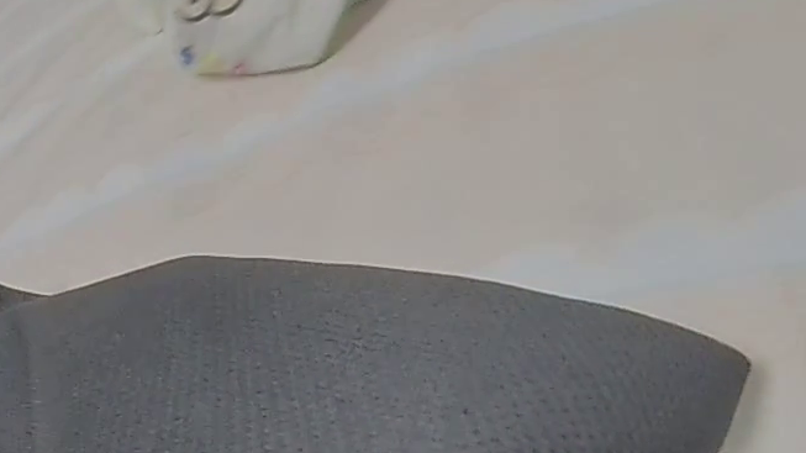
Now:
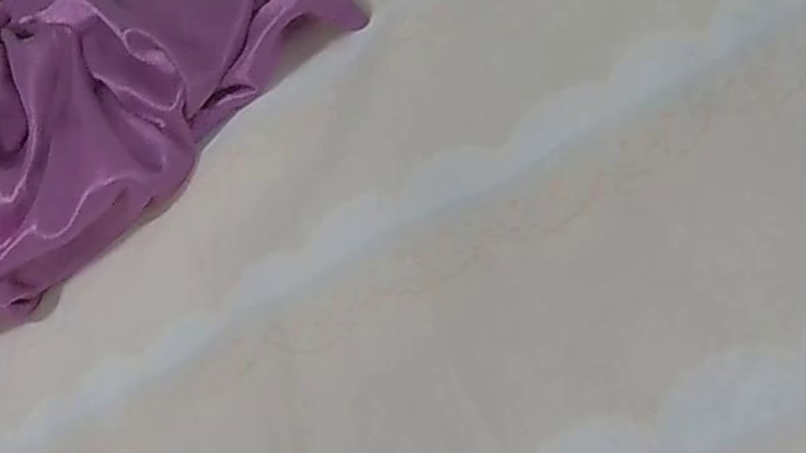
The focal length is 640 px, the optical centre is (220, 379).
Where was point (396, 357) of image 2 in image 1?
out of view
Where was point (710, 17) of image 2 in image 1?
out of view
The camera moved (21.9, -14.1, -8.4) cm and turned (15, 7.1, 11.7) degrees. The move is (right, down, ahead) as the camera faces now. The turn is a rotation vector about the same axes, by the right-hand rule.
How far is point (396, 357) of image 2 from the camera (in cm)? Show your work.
Match in image 1: out of view, so can't triangulate
Depth ≈ 13.8 cm
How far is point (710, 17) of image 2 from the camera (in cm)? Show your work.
Match in image 1: out of view, so can't triangulate
Depth ≈ 11.8 cm
